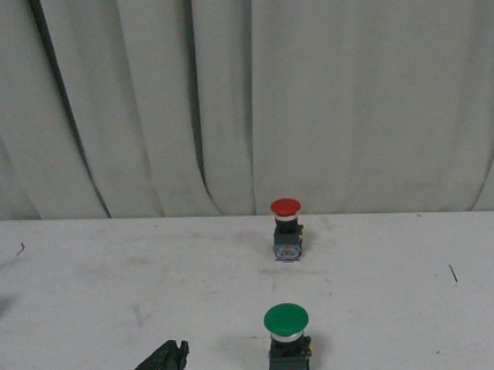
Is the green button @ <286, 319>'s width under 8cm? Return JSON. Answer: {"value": true}
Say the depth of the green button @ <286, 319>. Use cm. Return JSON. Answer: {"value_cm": 39.4}
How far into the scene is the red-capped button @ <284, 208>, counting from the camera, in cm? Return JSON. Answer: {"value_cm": 57.6}
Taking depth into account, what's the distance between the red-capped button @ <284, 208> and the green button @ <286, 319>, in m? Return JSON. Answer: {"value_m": 0.212}
